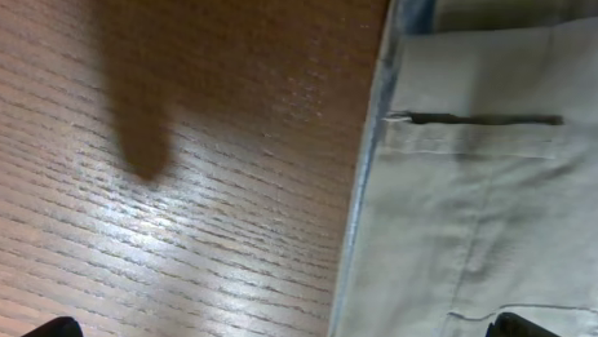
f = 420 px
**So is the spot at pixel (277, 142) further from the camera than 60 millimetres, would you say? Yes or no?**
yes

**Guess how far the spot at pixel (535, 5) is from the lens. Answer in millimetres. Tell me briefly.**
The spot at pixel (535, 5) sits 125 millimetres from the camera.

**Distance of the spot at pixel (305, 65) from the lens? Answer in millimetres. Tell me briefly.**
The depth of the spot at pixel (305, 65) is 122 millimetres.

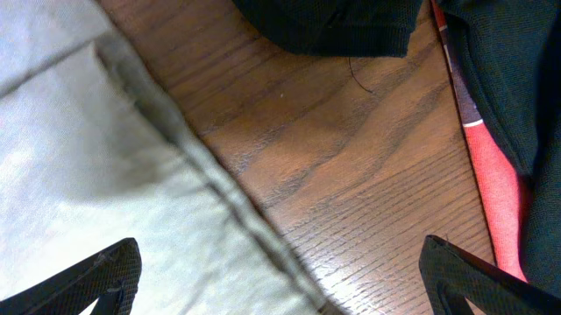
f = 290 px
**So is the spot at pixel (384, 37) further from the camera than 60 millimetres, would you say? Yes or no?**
yes

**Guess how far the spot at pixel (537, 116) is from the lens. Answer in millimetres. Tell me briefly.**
The spot at pixel (537, 116) sits 131 millimetres from the camera.

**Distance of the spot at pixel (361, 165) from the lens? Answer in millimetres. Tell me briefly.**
The depth of the spot at pixel (361, 165) is 144 millimetres.

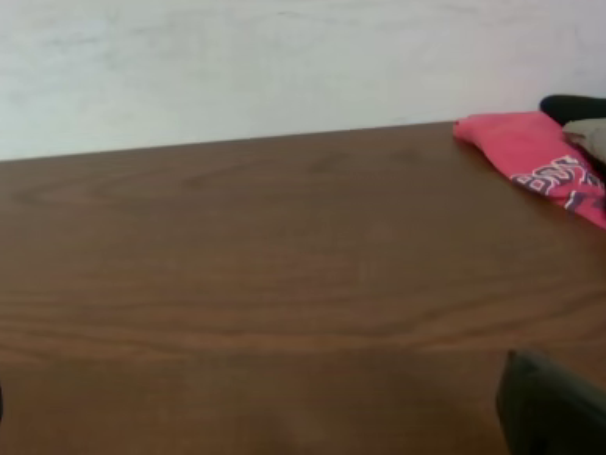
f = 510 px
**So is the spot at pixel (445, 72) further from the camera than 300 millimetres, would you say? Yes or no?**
yes

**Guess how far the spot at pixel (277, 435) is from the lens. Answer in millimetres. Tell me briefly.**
The spot at pixel (277, 435) sits 277 millimetres from the camera.

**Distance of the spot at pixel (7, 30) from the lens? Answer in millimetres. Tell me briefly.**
The depth of the spot at pixel (7, 30) is 515 millimetres.

